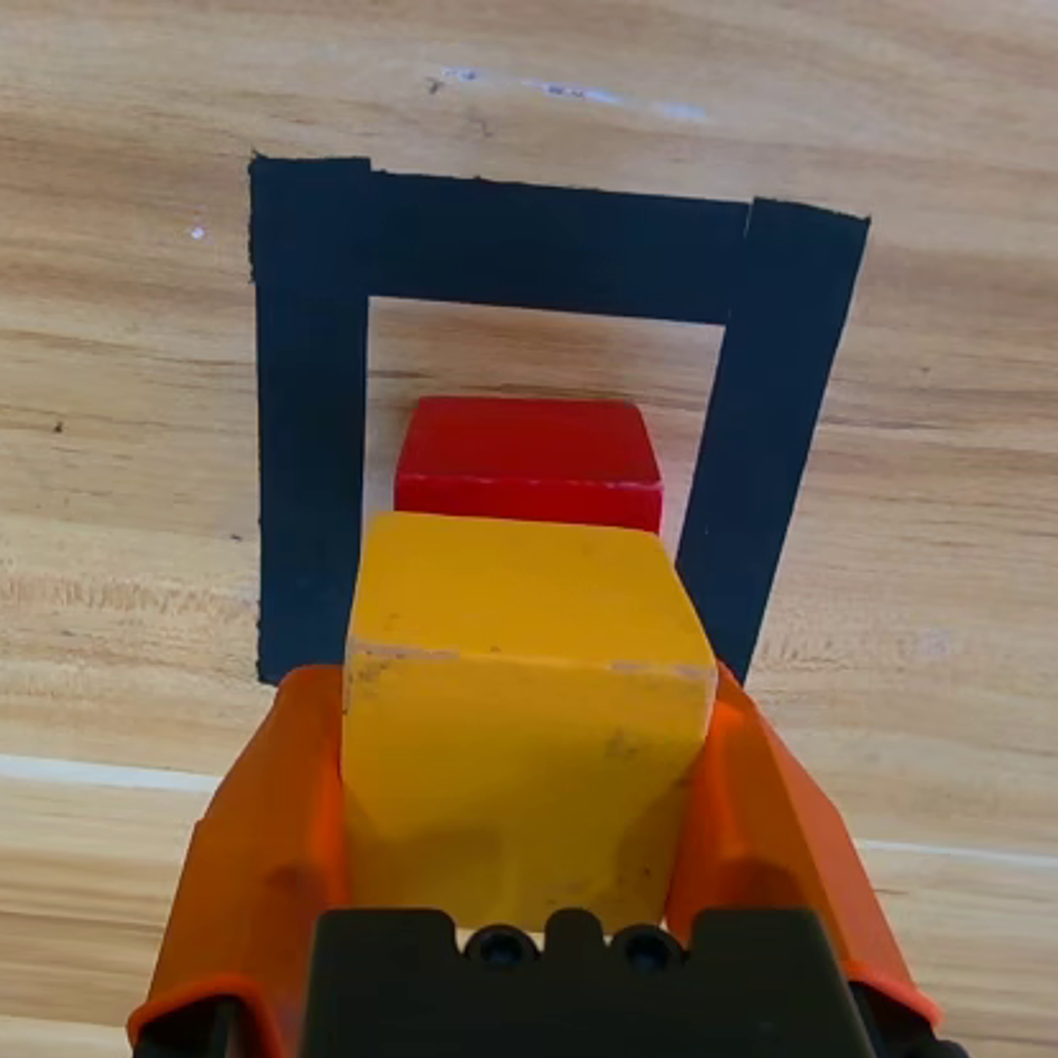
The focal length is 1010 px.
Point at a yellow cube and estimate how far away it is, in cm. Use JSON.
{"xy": [525, 704], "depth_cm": 11.4}
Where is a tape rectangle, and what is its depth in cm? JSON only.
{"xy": [310, 412], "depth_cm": 18.6}
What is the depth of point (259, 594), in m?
0.206
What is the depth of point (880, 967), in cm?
9.0
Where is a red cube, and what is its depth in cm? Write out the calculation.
Position in the image: (530, 461)
Opposite edges: (403, 447), (658, 468)
Apparent size = sqrt((658 - 403)^2 + (468 - 447)^2) = 256 px
Real size: about 3.9 cm
Depth = focal length * real size / apparent size = 1010 * 3.9 / 256 = 15.4 cm
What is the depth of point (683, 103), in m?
0.157
